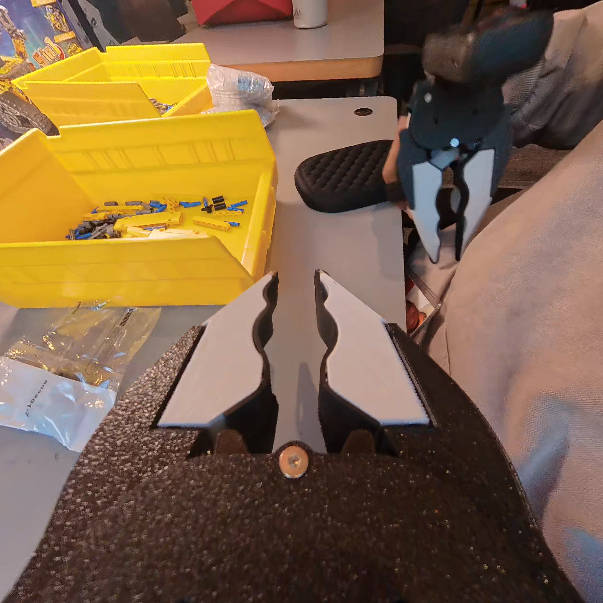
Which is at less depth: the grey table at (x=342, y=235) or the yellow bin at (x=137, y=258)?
The yellow bin
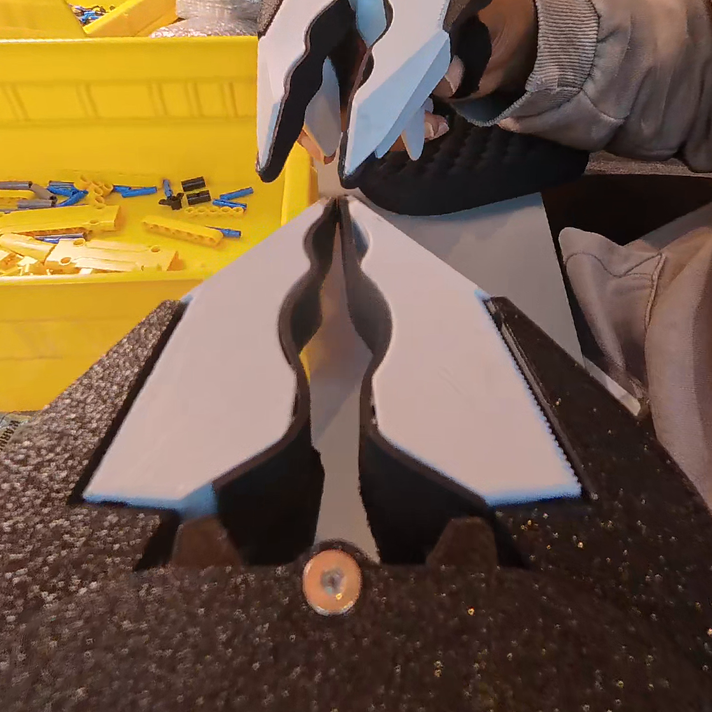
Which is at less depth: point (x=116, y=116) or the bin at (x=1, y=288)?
The bin at (x=1, y=288)
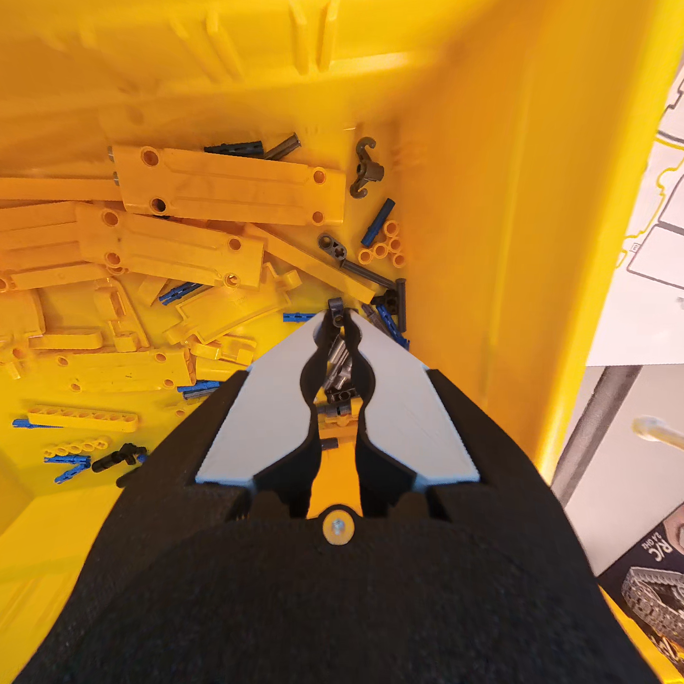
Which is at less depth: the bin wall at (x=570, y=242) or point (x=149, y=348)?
The bin wall at (x=570, y=242)
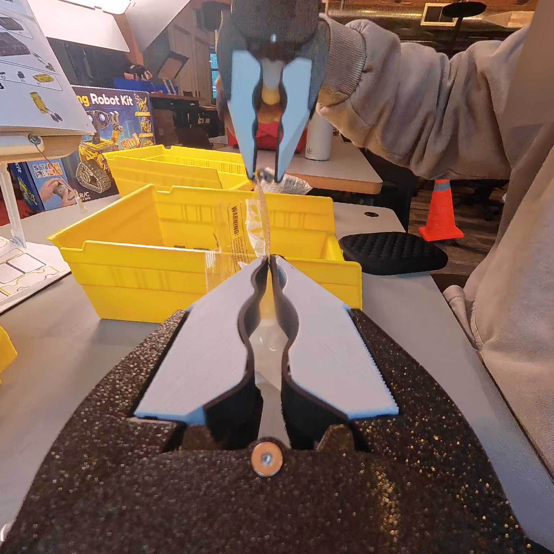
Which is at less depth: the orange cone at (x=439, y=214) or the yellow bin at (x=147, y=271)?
The yellow bin
